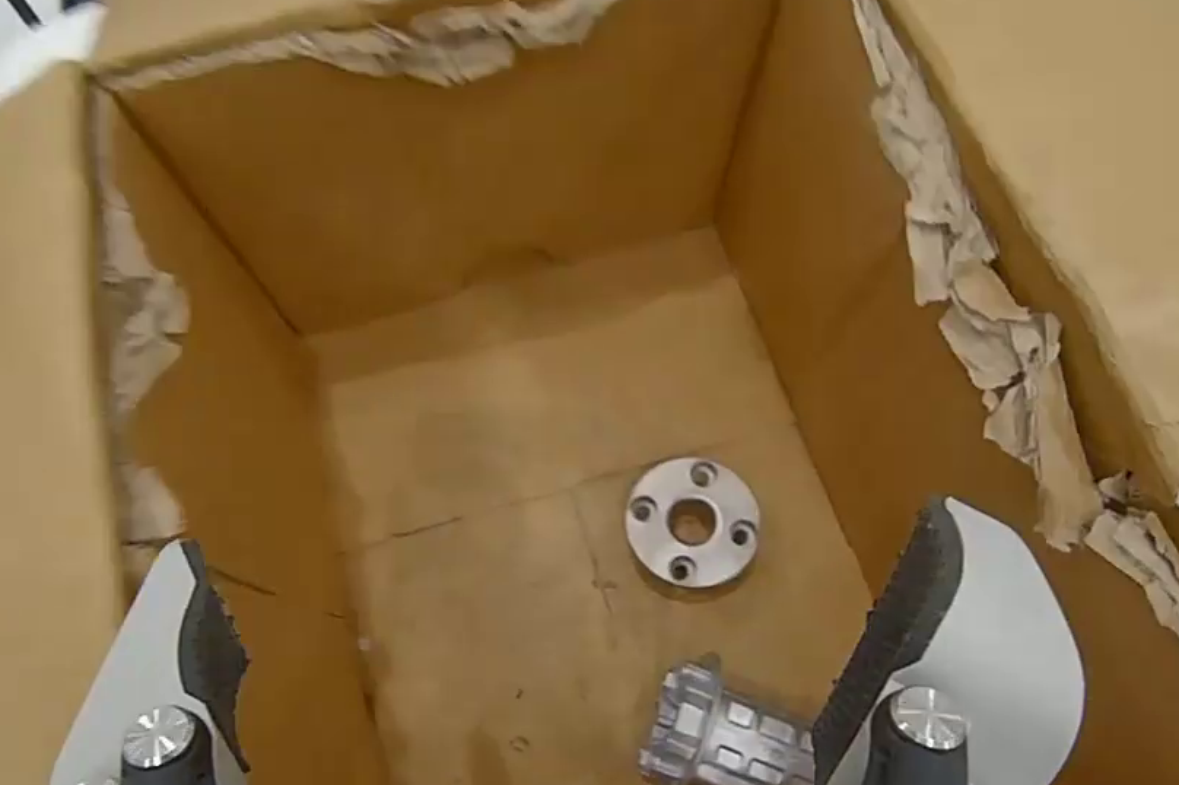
What width must the gripper clear to close on the round metal flange at pixel (690, 517)?

5.7 centimeters

From the camera, how far is the round metal flange at pixel (690, 517)?

30.5 centimeters

what is distance between the round metal flange at pixel (690, 517) and the cardboard box at pixel (469, 186)

16.6 centimeters

